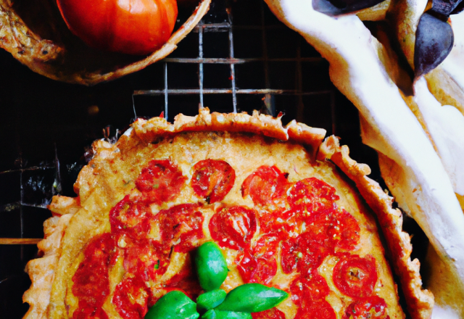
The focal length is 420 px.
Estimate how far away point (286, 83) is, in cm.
31.4
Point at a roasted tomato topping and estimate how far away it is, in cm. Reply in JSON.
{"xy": [333, 229], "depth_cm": 25.9}
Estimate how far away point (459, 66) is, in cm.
27.8
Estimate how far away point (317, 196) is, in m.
0.262
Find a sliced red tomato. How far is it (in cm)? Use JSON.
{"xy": [303, 254], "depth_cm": 25.6}
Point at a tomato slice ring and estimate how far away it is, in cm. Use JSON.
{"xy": [160, 181], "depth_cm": 25.6}
